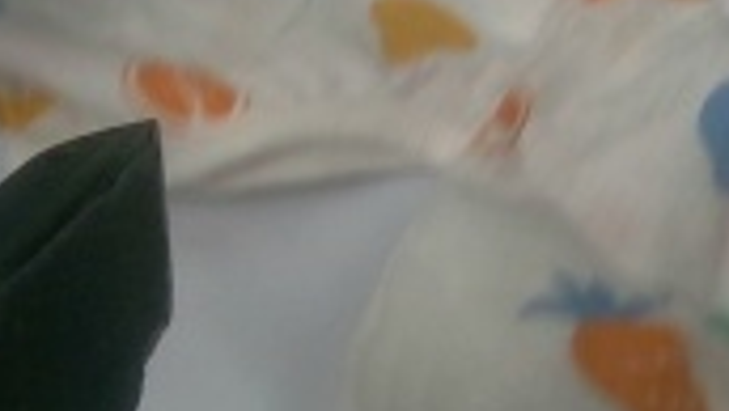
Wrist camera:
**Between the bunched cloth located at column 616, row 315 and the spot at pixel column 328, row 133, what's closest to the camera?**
The bunched cloth located at column 616, row 315 is closest.

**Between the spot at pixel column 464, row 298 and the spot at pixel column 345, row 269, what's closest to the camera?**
The spot at pixel column 464, row 298 is closest.

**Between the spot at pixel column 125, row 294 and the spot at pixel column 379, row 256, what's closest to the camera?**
The spot at pixel column 125, row 294 is closest.

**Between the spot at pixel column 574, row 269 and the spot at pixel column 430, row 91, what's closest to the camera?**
The spot at pixel column 574, row 269 is closest.

